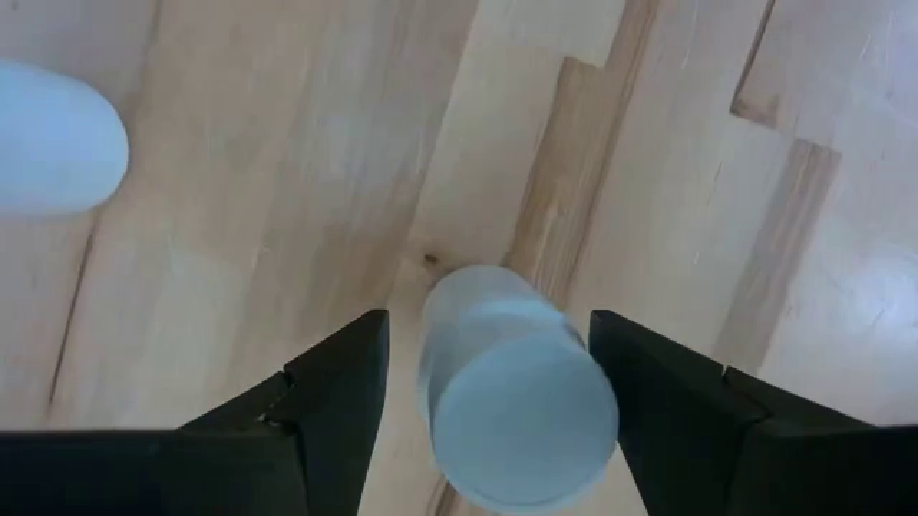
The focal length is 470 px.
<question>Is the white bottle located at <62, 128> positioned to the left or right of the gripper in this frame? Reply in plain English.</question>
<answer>That's left.</answer>
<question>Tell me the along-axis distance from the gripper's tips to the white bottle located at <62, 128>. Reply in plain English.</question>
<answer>23 mm along the approach axis.</answer>
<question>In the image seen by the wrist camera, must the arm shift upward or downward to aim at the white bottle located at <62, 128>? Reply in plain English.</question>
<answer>The gripper should go up.</answer>
